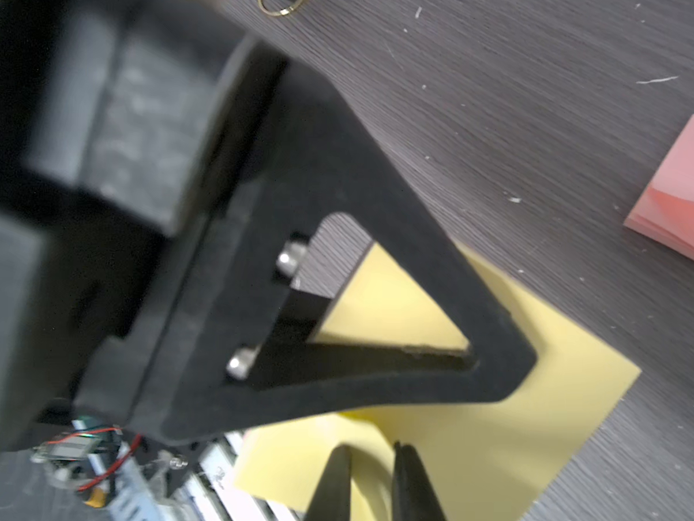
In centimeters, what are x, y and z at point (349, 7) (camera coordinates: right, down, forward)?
(0.3, -21.7, 34.8)

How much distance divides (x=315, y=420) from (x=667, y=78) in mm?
297

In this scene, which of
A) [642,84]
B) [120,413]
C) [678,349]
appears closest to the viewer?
[120,413]

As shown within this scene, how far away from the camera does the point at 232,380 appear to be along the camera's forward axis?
74mm

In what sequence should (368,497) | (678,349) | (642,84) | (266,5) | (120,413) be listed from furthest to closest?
(266,5) → (642,84) → (678,349) → (368,497) → (120,413)

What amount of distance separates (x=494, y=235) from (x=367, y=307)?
0.20m

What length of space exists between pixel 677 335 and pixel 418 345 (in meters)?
0.22

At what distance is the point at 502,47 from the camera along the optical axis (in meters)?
0.28

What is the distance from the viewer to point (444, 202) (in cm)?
28.0

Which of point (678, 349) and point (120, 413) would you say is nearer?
point (120, 413)

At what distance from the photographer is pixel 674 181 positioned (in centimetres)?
21.3

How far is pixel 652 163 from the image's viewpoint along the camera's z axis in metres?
0.23

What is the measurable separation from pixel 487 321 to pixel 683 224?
0.665ft

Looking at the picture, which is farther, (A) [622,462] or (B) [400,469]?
(A) [622,462]

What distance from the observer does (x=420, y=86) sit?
12.00 inches

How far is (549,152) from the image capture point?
0.26m

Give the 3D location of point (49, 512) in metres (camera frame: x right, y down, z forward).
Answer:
(-0.261, 0.208, 0.378)

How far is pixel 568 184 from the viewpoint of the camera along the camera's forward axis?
0.25 metres

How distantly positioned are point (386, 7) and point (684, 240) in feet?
0.93

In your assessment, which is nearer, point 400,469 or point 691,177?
point 400,469

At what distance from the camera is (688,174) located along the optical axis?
0.21 meters

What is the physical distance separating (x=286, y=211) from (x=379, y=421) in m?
0.06

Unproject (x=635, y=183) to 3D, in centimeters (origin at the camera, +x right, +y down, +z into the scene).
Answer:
(18.5, -4.6, 23.1)
